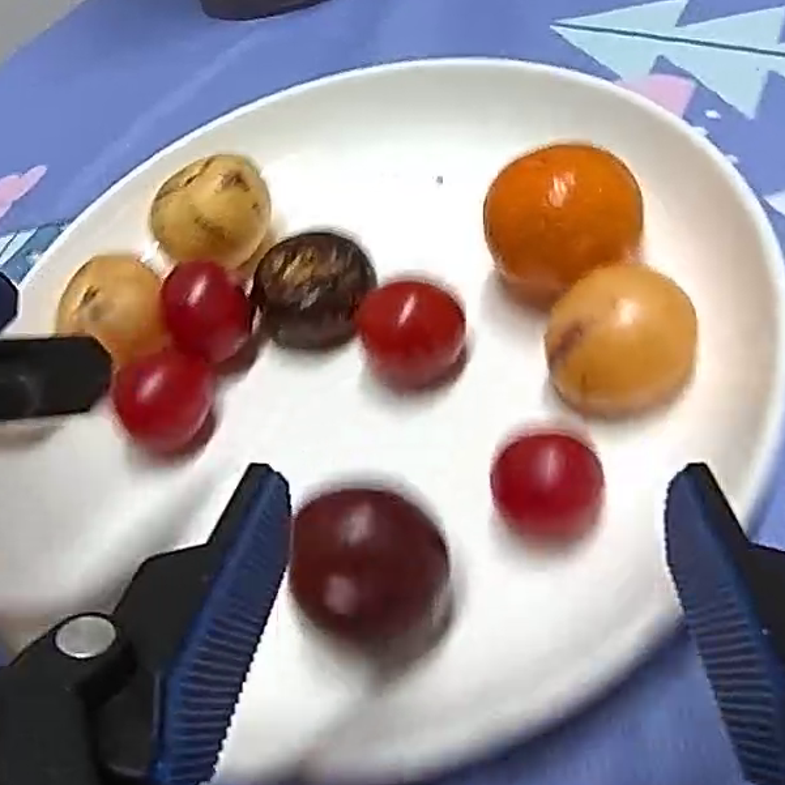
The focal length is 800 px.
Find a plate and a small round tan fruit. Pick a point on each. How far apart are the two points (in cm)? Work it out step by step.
Plate: at (389, 156), depth: about 30.9 cm
Small round tan fruit: at (621, 333), depth: about 19.8 cm
Gap across the image: about 9.3 cm
Depth gap = 30.9 - 19.8 = 11.1 cm
Total distance = sqrt(gap across the image^2 + depth gap^2) = sqrt(9.3^2 + 11.1^2) = 14.5 cm
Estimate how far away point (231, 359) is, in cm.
25.6
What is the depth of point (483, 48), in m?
0.383
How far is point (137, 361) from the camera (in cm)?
22.5
